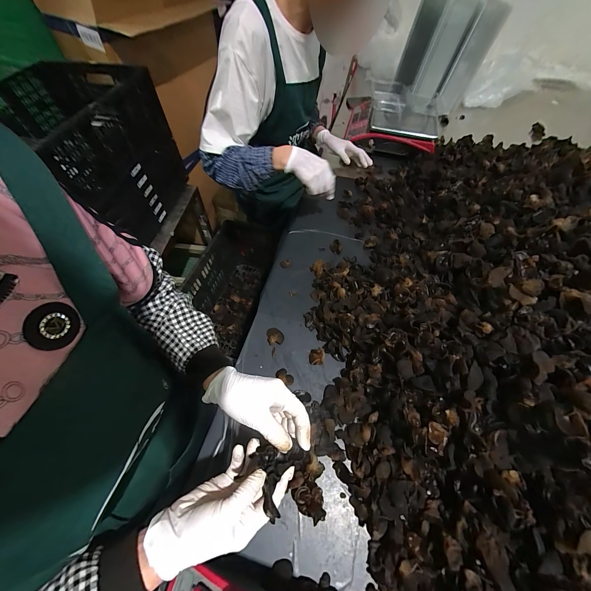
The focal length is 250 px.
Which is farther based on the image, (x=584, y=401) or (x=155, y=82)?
(x=155, y=82)

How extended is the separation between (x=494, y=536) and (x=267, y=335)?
44.7cm

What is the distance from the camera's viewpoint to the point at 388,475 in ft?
1.29

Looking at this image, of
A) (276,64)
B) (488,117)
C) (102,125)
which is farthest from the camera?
(488,117)

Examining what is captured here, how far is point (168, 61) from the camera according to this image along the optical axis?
80.7cm

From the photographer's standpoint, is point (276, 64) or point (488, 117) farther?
point (488, 117)

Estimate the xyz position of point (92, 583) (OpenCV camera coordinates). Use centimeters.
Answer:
(-18.9, 26.9, 23.1)

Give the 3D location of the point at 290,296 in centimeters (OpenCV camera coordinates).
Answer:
(-1.3, 0.1, 61.1)

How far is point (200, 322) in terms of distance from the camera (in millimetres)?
376

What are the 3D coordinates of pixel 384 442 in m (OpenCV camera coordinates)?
(0.150, 0.249, 0.418)

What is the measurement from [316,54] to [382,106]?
12.57 inches

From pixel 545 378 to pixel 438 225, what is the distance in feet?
1.27

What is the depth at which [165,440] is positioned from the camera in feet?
1.18

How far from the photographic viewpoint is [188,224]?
1.43 metres

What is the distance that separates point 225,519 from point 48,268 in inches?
11.48

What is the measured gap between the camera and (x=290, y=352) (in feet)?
1.75

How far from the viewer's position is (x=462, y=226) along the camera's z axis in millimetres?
498

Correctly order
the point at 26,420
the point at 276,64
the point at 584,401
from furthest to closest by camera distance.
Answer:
the point at 276,64, the point at 584,401, the point at 26,420

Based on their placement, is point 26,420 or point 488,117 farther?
point 488,117

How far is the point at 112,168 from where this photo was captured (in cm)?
76.9

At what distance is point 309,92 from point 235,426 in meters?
0.88

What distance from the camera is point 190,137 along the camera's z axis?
1.47 meters

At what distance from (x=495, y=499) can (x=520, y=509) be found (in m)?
0.02
